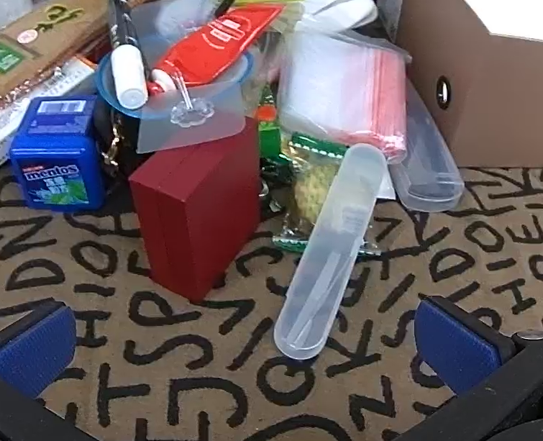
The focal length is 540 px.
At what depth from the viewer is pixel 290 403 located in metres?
0.25

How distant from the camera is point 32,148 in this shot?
0.29 meters

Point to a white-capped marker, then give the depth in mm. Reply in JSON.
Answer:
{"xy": [126, 41], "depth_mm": 305}

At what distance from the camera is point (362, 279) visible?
1.021 ft

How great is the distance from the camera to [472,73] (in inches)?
13.38

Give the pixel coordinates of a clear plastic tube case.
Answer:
(331,249)

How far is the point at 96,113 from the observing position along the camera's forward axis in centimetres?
30.3

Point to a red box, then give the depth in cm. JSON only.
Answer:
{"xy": [198, 210], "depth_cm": 25.0}

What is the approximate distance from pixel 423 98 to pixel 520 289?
0.627 feet

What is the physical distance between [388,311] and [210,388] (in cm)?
11.0

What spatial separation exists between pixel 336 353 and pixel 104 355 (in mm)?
118

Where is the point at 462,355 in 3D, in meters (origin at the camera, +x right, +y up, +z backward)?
(0.043, -0.031, -0.113)

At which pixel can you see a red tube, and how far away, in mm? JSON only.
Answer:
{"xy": [219, 41], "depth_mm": 327}

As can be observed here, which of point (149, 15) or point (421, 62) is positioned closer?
point (149, 15)

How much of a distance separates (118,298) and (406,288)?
165 mm

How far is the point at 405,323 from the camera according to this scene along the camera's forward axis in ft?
0.95

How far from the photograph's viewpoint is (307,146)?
0.35 metres

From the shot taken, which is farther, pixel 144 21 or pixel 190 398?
pixel 144 21

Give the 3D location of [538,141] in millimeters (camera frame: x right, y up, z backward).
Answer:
(210, 58, -382)

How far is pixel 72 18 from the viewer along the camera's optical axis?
0.37 metres

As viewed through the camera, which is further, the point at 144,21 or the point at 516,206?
the point at 516,206
